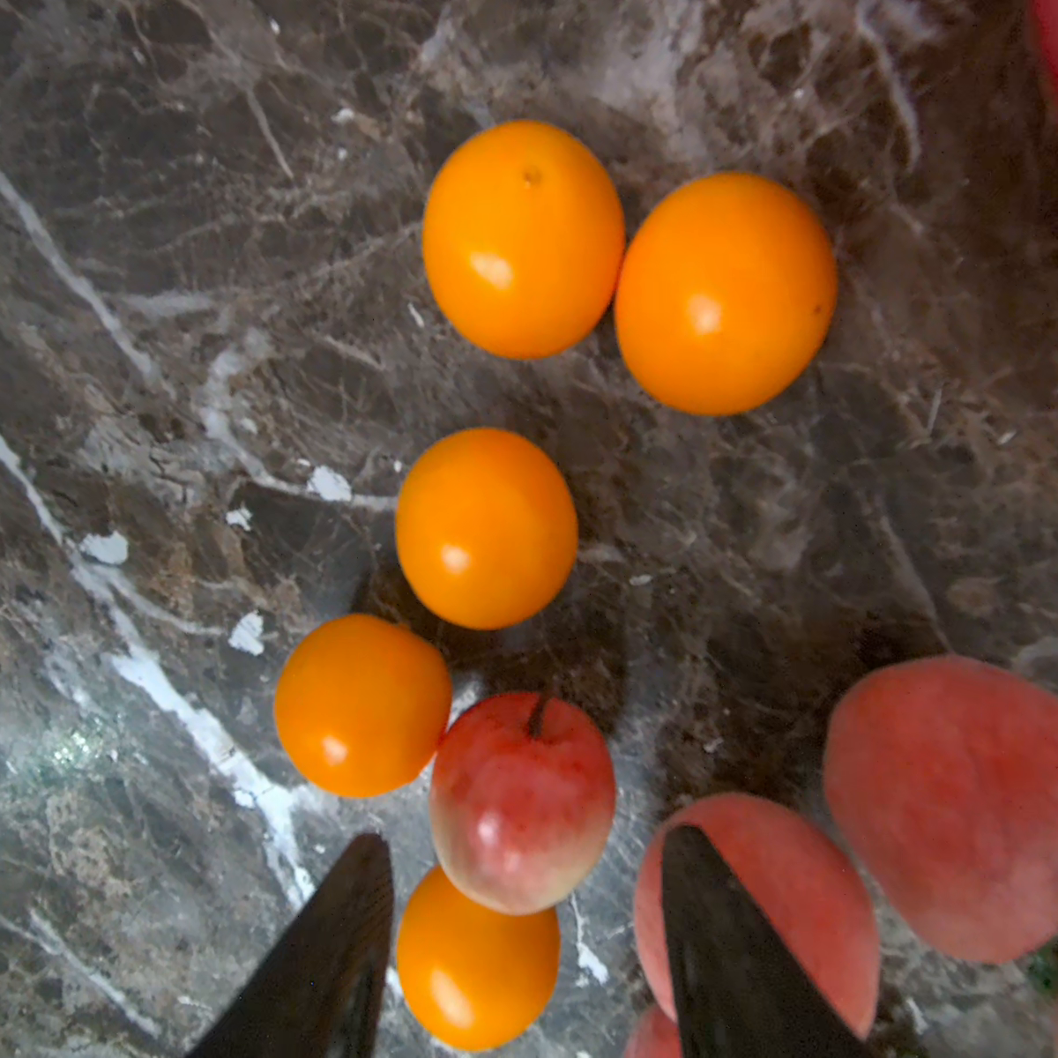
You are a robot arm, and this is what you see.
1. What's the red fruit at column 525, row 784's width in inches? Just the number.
1.3
